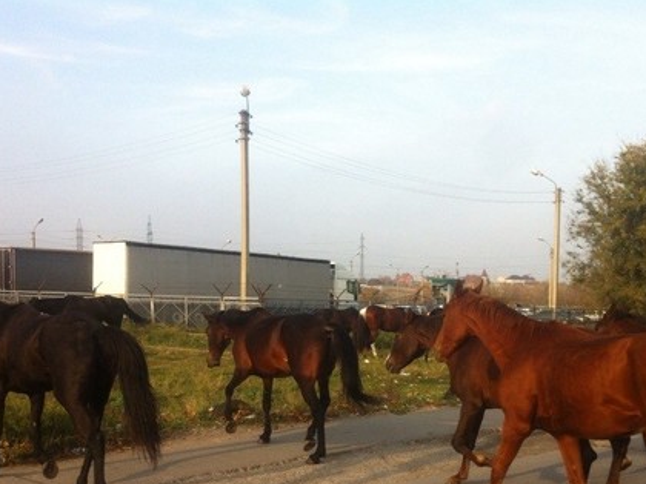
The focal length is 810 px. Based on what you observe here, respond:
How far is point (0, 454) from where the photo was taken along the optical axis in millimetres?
9449

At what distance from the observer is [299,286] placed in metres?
48.4

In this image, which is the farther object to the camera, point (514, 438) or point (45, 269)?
point (45, 269)

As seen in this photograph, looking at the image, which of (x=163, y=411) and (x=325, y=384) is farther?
(x=163, y=411)

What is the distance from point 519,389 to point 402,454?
4.10 meters

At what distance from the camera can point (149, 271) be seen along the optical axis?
132 feet

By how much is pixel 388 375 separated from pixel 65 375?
11078 millimetres

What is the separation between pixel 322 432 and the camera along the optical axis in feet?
32.2

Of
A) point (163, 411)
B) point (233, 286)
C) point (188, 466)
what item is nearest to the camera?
point (188, 466)

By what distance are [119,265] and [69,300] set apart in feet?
76.4

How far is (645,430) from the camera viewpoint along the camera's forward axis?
5.81m

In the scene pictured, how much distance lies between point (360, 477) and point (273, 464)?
1.15m

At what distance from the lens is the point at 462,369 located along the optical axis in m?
8.78

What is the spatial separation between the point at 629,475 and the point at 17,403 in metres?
7.96

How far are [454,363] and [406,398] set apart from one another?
6.23m

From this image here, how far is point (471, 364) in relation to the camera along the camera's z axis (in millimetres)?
8665

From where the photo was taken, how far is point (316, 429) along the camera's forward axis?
10225mm

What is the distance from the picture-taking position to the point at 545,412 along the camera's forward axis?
635 centimetres

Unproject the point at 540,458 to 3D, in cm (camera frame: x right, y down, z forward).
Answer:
(271, 270, 1008)

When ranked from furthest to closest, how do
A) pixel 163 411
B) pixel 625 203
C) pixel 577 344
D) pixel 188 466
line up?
pixel 625 203, pixel 163 411, pixel 188 466, pixel 577 344

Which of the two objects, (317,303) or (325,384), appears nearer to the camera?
(325,384)

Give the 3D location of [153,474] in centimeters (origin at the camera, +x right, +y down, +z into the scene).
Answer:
(-185, 253, 884)

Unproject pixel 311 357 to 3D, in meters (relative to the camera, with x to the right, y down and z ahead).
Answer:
(-0.15, 1.48, 10.36)
